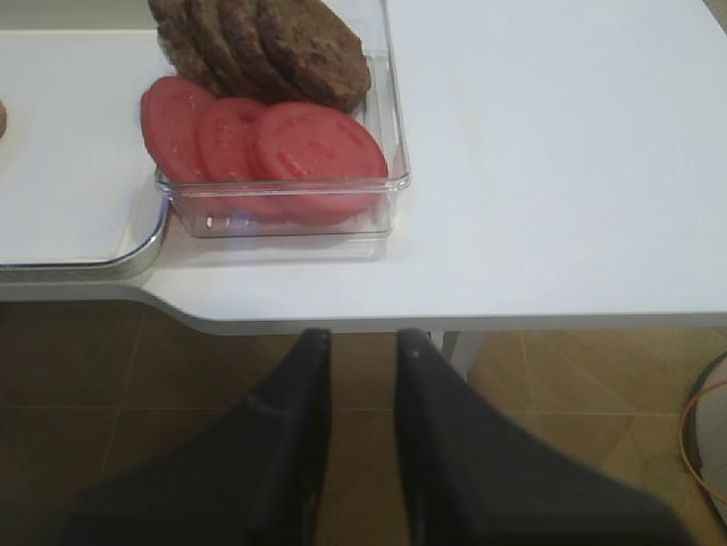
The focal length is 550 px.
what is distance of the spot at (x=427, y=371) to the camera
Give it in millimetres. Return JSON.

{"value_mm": 95}

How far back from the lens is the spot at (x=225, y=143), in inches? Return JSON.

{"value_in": 12.3}

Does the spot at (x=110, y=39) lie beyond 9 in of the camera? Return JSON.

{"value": true}

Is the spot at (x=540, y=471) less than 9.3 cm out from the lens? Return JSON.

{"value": true}

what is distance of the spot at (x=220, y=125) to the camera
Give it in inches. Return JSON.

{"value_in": 12.4}

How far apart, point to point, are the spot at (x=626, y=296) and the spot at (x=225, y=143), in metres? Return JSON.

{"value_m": 0.240}

